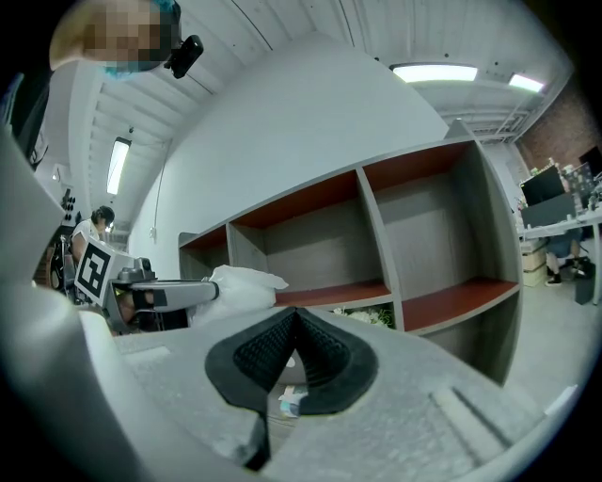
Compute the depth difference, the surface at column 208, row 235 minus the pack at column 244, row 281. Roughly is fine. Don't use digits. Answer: twenty-one centimetres
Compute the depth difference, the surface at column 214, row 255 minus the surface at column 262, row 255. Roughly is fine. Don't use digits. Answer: eleven centimetres
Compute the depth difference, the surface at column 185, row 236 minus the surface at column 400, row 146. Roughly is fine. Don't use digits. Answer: sixteen centimetres
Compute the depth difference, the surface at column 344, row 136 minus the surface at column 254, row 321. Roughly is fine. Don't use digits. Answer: twenty-eight centimetres
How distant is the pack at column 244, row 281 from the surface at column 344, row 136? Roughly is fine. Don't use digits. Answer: forty-five centimetres
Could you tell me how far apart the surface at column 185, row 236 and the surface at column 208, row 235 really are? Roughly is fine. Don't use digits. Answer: eighteen centimetres
